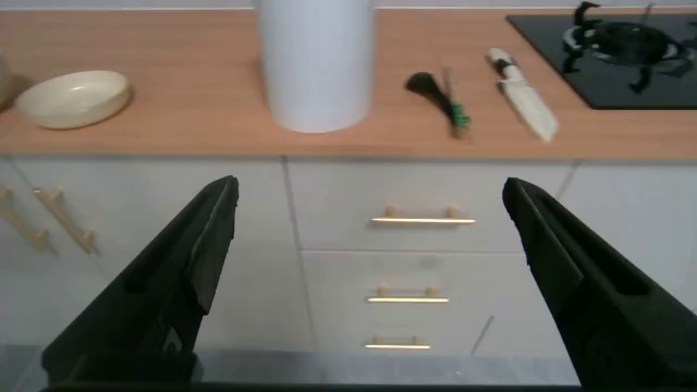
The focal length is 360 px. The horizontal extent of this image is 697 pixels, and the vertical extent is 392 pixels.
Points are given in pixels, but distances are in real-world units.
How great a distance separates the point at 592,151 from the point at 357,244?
1.076ft

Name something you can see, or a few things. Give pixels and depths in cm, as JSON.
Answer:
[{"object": "shallow cream dish", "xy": [73, 97], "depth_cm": 48.2}, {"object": "white knife", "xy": [522, 94], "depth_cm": 46.3}, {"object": "black gas hob", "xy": [621, 49], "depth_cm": 54.7}]

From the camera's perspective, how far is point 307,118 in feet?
1.32

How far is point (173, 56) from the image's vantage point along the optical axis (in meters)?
0.60

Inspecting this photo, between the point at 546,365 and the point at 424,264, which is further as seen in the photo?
the point at 546,365

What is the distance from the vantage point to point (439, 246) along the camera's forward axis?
55.2 cm

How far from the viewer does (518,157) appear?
1.354 feet

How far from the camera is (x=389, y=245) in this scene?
0.55m

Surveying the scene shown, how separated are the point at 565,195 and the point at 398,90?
0.869 ft

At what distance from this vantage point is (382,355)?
0.92 metres

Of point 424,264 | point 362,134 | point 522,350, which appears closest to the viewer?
point 362,134

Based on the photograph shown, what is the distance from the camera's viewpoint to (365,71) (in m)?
0.41

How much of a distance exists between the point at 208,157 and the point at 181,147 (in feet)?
0.11

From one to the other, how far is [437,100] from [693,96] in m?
0.34

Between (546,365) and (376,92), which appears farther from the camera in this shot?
(546,365)

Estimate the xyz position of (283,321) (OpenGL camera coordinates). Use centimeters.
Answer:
(-13.2, -26.6, -74.0)

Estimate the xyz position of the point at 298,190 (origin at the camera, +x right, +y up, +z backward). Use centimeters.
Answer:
(-6.3, 0.6, -46.6)

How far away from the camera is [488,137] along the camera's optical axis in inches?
16.55
